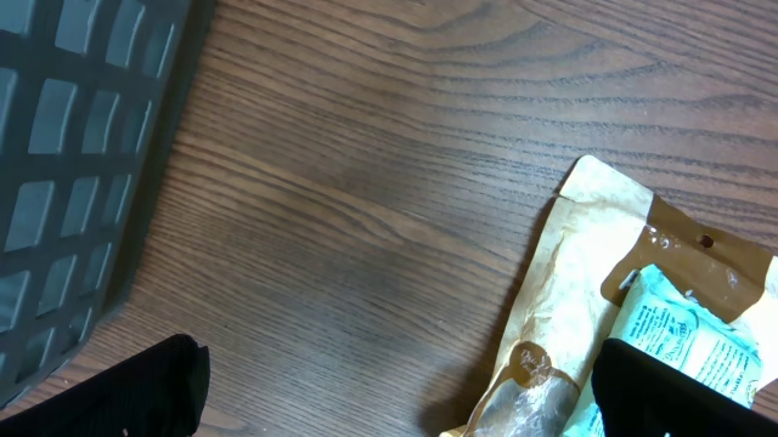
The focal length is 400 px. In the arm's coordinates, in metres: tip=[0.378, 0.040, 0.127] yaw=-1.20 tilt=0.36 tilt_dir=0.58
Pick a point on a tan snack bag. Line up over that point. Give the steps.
Tan snack bag: at (614, 231)
Where the gripper would land: (408, 253)
Offset right in the picture ~ 0.108 m
Offset up in the picture ~ 0.017 m
Picture right, in the arm's axes = (cos(yaw), sin(yaw)) = (cos(-1.20), sin(-1.20)) = (0.362, -0.932)
Picture up, in the arm's axes = (-sin(yaw), cos(yaw)) = (0.932, 0.362)
Move = offset right * picture right + offset up * picture up = 0.108 * (0.362, -0.932) + 0.017 * (0.932, 0.362) = (0.055, -0.095) m
New position = tip + move = (0.378, 0.040) + (0.055, -0.095) = (0.433, -0.055) m
Distance to move = sqrt(0.055**2 + (-0.095)**2) = 0.110 m
Lined up already (within 0.02 m)? 0.110 >= 0.02, so no
